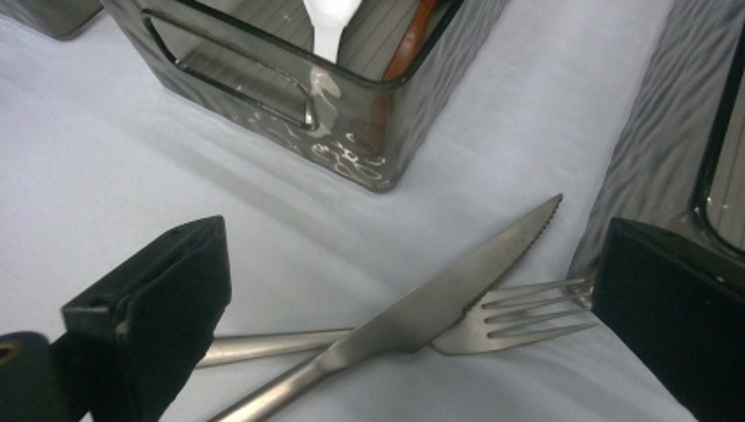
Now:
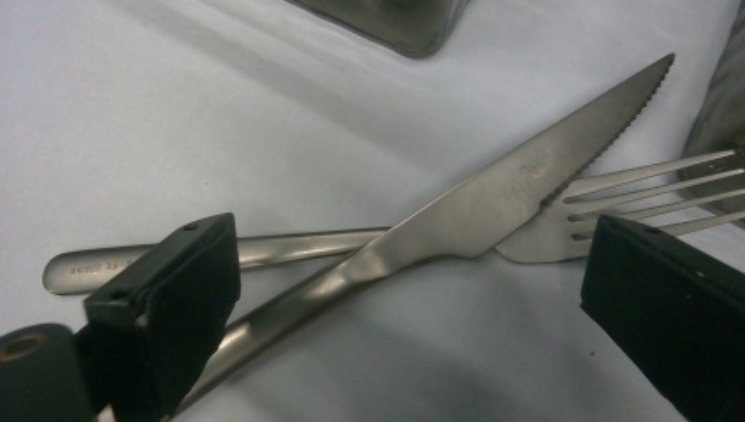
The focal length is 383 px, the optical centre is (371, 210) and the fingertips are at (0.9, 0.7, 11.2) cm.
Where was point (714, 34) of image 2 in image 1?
[598, 172]
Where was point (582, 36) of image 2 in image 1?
[502, 173]
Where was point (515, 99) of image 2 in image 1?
[451, 224]
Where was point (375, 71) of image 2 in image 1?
[347, 202]
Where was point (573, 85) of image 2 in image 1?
[494, 213]
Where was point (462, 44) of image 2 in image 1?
[413, 181]
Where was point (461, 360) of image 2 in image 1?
out of view
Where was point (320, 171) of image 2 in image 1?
[304, 282]
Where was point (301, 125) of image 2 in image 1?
[292, 245]
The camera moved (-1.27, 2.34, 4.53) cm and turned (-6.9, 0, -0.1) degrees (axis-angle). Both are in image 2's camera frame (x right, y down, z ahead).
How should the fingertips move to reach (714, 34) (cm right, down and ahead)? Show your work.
Same point in image 1: (598, 172)
Lens distortion: small
With the camera's turn undone = (598, 172) rotated by (6.9, 0, 0.1) degrees = (603, 125)
Shift in x = 603 − 714 = -111 px
Pixels from centre = 603 − 371 = 232 px
Depth = (focal length × move right − pixels from centre × move ahead) / shift = (383 × (-1.27) − 232 × 4.53) / (-111) = (-486.41 − 1050.96) / (-111) = -1537.37 / (-111) = 13.9 cm
Right of the camera = (x − centre x) × depth / focal length = (714 − 371) × 13.9 / 383 = 12.4 cm
Down from the camera = (y − centre y) × depth / focal length = (34 − 210) × 13.9 / 383 = -6.4 cm
From the fingertips = (right, down, depth) − fingertips = (12.4, -6.4, 13.9) − (0.9, 0.7, 11.2) = (11.5, -7.1, 2.7) cm
If I closed now, would that point be between the fingertips? no
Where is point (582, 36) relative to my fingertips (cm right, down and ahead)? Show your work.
Same point in image 1: (502, 173)
Lens distortion: small
With the camera's turn undone = (502, 173) rotated by (6.9, 0, 0.1) degrees = (505, 126)
Shift in y = 126 − 36 = 90 px
Pixels from centre = 126 − 210 = -84 px
Depth = (focal length × move down − pixels from centre × move ahead) / shift = (383 × 2.34 − (-84) × 4.53) / 90 = (896.22 − (-380.52)) / 90 = 1276.74 / 90 = 14.2 cm
Right of the camera = (x − centre x) × depth / focal length = (582 − 371) × 14.2 / 383 = 7.8 cm
Down from the camera = (y − centre y) × depth / focal length = (36 − 210) × 14.2 / 383 = -6.5 cm
From the fingertips = (right, down, depth) − fingertips = (7.8, -6.5, 14.2) − (0.9, 0.7, 11.2) = (6.9, -7.2, 3.0) cm
If I closed now, would that point be between the fingertips? no
